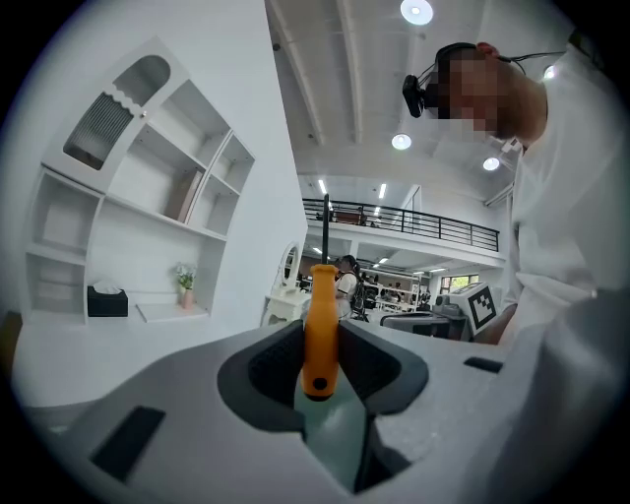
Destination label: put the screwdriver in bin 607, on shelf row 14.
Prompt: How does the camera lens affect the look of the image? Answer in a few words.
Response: Fisheye distortion with dark corners

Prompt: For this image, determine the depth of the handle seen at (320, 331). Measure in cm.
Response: 9

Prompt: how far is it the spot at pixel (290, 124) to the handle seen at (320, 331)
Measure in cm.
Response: 580

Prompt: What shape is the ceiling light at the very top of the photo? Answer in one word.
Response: Round

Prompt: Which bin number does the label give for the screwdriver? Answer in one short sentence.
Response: The label says bin 607.

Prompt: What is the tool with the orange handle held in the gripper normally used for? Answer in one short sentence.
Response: It is used to tighten or loosen screws.

